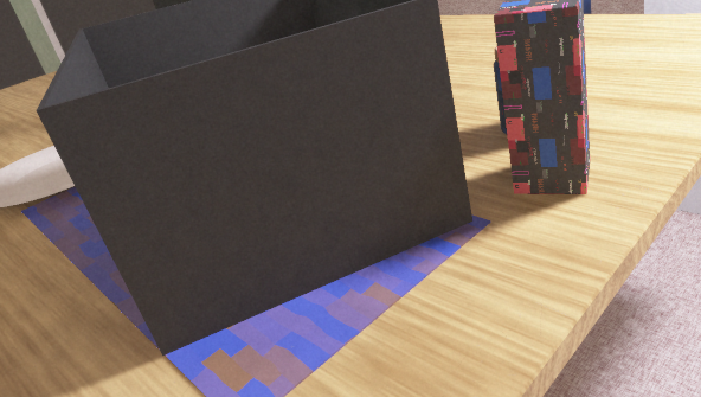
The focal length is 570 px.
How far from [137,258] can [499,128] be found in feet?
1.533

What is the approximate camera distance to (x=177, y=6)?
751mm

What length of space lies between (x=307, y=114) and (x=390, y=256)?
0.162m

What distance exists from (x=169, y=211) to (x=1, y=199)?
1.857 feet

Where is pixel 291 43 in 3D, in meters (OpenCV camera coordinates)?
(-0.043, -0.116, 0.422)

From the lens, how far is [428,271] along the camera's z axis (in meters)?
0.498

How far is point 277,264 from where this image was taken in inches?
19.41

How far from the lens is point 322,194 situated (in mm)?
481

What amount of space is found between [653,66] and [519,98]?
1.298ft

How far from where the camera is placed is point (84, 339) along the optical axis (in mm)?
541

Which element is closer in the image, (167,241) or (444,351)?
(444,351)

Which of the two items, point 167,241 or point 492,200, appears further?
point 492,200

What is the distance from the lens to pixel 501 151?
66.5 cm

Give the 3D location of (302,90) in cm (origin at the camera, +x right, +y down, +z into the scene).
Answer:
(-3.7, -8.4, 44.0)

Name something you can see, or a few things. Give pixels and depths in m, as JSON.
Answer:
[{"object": "box", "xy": [545, 90], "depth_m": 0.504}]

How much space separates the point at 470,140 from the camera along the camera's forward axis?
710mm

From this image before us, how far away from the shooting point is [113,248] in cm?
44.0
